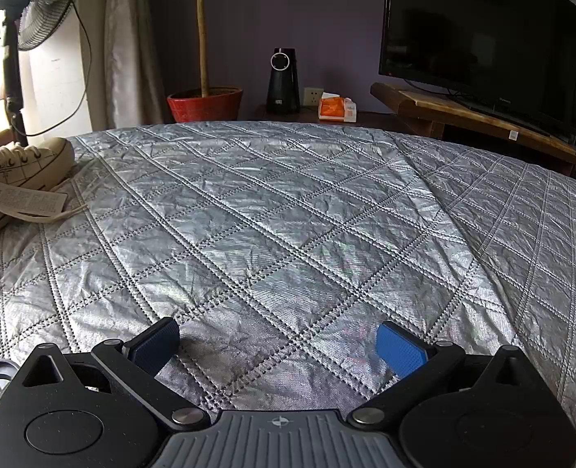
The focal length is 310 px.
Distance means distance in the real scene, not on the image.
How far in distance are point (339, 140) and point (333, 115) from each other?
2.252 feet

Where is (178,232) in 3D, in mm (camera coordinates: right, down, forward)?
(-84, -2, 228)

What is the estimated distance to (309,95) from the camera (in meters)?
1.229

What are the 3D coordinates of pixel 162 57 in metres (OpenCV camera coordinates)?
(-0.513, -0.750, 1.057)

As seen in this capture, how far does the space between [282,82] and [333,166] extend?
824 mm

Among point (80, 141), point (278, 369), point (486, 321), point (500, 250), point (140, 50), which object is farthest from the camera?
point (140, 50)

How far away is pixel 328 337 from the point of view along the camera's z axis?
0.506ft

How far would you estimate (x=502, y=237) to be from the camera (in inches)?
9.55

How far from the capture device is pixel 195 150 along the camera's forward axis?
1.210ft

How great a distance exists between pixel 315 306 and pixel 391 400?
106 millimetres

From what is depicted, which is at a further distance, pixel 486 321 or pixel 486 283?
pixel 486 283

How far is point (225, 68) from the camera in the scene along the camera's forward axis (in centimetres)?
116.9

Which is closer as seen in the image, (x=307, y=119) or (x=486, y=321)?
(x=486, y=321)

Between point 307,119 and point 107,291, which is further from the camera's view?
point 307,119

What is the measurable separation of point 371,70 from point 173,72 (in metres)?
0.846

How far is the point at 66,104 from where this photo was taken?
800mm

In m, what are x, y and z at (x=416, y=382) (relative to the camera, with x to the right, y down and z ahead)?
(0.036, 0.040, 0.072)

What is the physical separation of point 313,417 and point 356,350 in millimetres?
91

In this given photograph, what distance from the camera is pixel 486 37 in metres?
0.785

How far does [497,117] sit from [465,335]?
1.101 meters

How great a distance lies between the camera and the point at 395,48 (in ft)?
2.835

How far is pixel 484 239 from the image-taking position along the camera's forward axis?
0.785 ft

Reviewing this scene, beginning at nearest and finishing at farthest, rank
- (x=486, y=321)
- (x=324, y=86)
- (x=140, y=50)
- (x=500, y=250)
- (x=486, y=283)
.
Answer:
(x=486, y=321) → (x=486, y=283) → (x=500, y=250) → (x=140, y=50) → (x=324, y=86)
